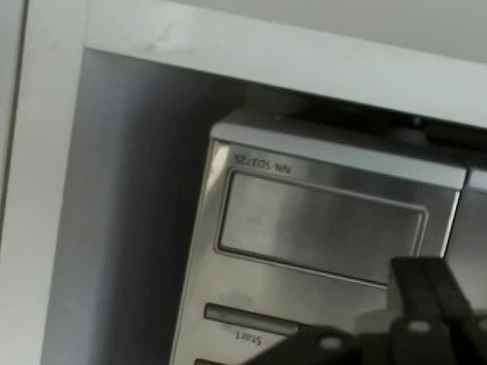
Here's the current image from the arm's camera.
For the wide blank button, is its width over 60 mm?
no

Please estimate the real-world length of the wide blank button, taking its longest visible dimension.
65 mm

